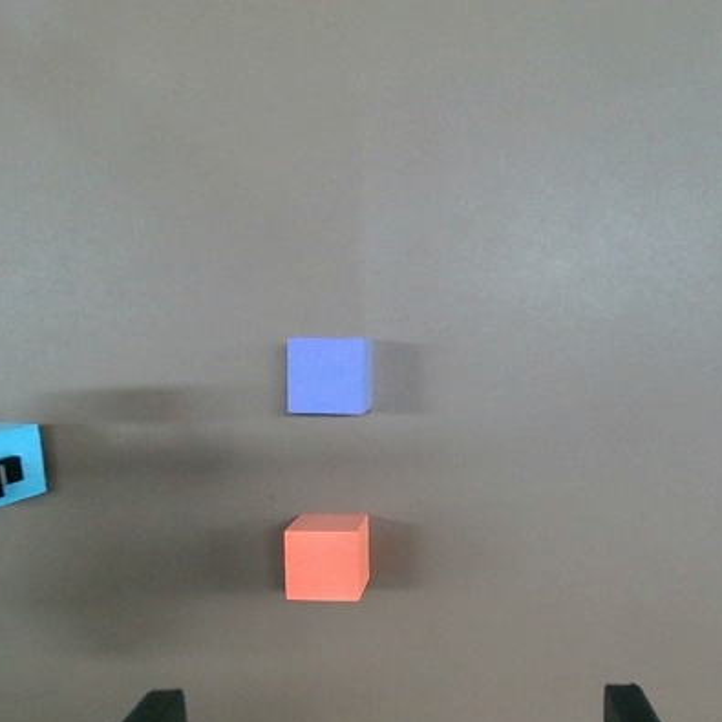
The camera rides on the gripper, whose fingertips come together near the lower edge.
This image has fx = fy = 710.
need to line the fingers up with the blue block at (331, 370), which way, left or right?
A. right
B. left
B. left
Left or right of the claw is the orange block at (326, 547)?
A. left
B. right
A. left
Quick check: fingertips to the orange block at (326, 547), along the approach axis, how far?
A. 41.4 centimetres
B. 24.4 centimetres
A. 41.4 centimetres
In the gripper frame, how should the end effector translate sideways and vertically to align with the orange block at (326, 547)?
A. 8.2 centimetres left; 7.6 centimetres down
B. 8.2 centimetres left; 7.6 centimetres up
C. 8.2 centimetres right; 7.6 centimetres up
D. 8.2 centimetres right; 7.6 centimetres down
A. 8.2 centimetres left; 7.6 centimetres down
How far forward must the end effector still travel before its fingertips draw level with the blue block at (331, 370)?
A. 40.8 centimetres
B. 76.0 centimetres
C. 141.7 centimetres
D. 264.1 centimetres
A. 40.8 centimetres
